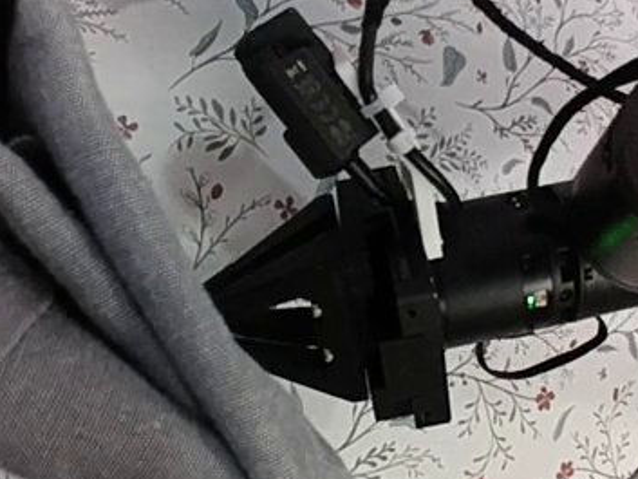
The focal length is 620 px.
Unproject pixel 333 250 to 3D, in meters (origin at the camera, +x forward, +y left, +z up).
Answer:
(0.215, -0.005, -0.004)

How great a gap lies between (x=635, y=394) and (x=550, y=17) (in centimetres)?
31.3

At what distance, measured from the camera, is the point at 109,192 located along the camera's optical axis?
0.219 ft

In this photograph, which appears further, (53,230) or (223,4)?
(223,4)

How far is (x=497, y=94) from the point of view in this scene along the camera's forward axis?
1.334 feet

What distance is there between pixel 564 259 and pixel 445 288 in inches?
1.82

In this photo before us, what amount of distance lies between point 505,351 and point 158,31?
28.4 cm

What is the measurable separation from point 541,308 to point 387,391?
0.214 feet

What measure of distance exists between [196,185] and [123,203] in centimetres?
23.7

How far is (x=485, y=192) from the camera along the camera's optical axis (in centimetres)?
38.9

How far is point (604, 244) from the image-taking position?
180 millimetres

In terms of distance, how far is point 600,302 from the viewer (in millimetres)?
218

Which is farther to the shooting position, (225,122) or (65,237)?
(225,122)

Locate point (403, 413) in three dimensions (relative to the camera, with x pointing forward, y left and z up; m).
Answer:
(0.212, -0.030, -0.062)

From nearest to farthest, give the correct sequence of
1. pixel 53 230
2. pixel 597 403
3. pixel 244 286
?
1. pixel 53 230
2. pixel 244 286
3. pixel 597 403

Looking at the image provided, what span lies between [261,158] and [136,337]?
0.250m

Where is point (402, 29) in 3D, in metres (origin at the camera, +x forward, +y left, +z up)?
(0.373, -0.053, 0.132)

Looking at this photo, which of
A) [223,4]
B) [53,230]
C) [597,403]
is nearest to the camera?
[53,230]

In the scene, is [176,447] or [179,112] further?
[179,112]

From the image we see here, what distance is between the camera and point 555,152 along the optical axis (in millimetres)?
428

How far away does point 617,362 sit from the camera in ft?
1.444

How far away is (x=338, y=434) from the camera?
319 mm

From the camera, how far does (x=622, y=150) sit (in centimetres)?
15.1
